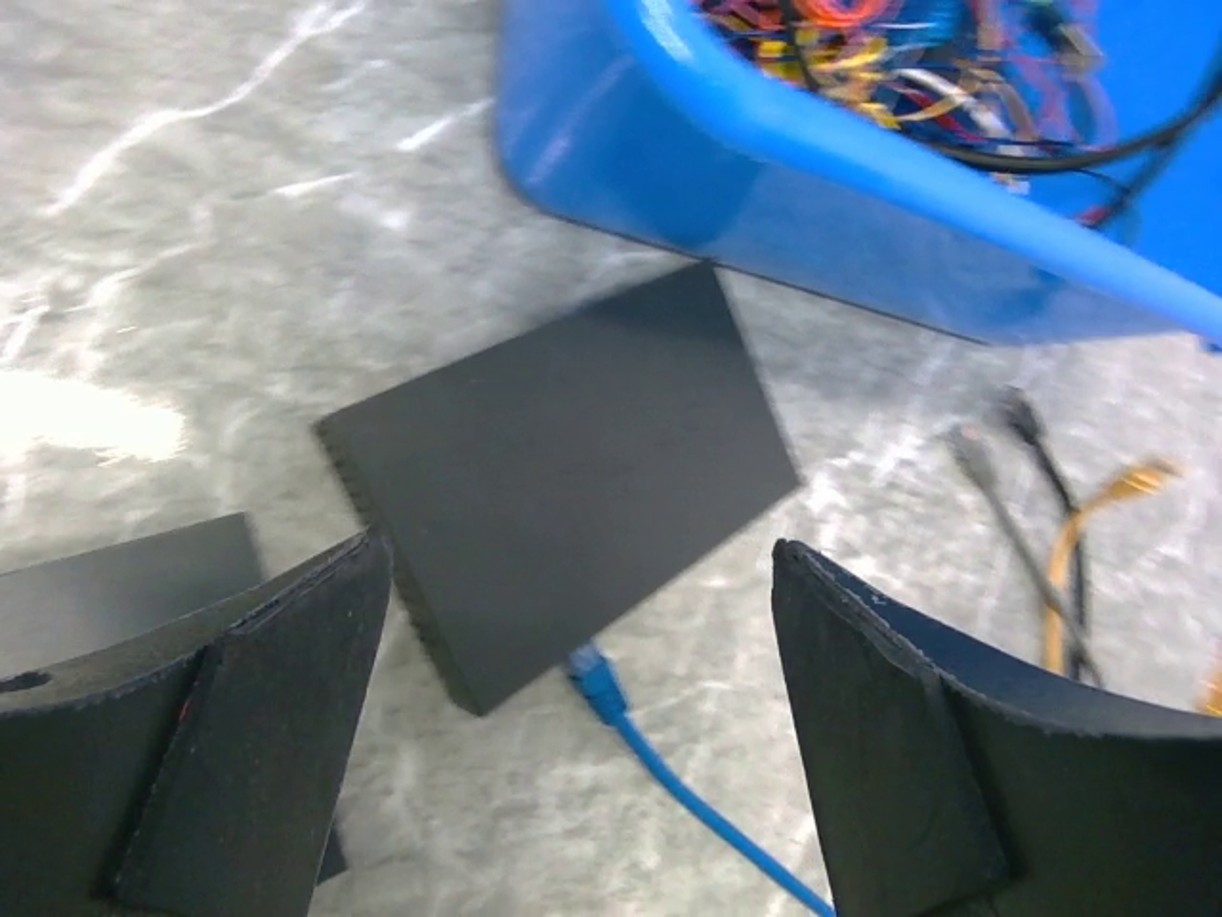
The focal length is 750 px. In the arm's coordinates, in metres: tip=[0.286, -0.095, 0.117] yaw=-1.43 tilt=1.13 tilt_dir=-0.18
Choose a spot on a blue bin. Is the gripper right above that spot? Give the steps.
Blue bin: pixel (638, 132)
Spot straight below the gripper: (433, 558)
Gap right in the image ~ 0.028 m
Gap up in the image ~ 0.113 m
Image right, in the arm's axes = (cos(yaw), sin(yaw)) = (cos(-1.43), sin(-1.43)) = (0.140, -0.990)
Image up, in the arm's axes = (-sin(yaw), cos(yaw)) = (0.990, 0.140)
Move = gap right * image right + gap up * image up = 0.028 * (0.140, -0.990) + 0.113 * (0.990, 0.140) = (0.116, -0.012) m
New position = tip + move = (0.286, -0.095) + (0.116, -0.012) = (0.402, -0.107) m
Distance to move = sqrt(0.116**2 + (-0.012)**2) = 0.117 m
Lined up (within 0.02 m)? 0.117 >= 0.02, so no
